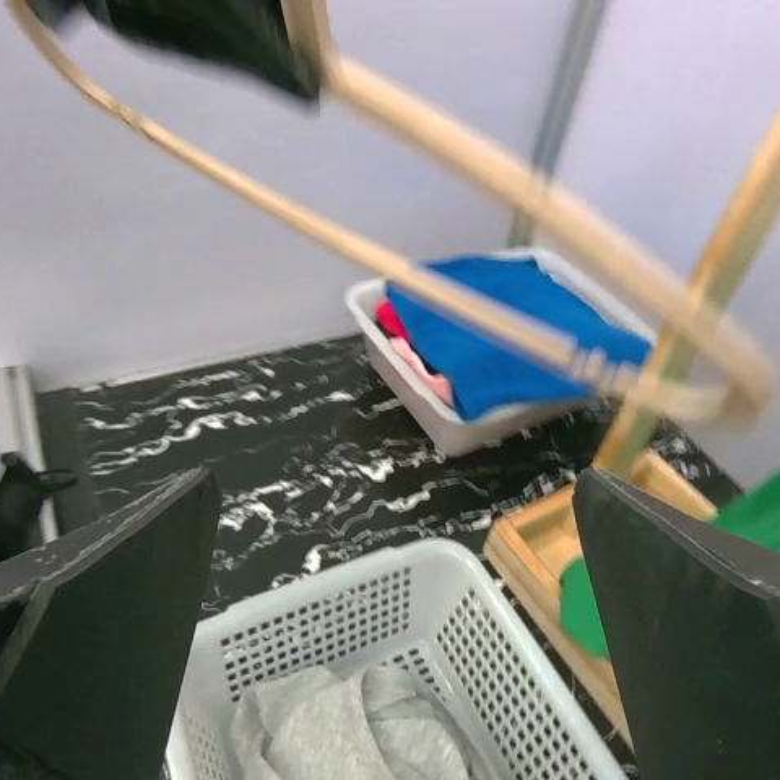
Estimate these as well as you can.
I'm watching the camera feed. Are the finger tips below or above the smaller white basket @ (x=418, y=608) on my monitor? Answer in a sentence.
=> In the photo, the finger tips are above the smaller white basket @ (x=418, y=608).
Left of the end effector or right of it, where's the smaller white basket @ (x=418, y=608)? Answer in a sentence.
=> To grasp the smaller white basket @ (x=418, y=608), the jaws have to slide right.
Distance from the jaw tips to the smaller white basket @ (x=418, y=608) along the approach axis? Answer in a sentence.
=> Projected onto the approach axis, the distance from the fingertips to the smaller white basket @ (x=418, y=608) comes to 5.4 inches.
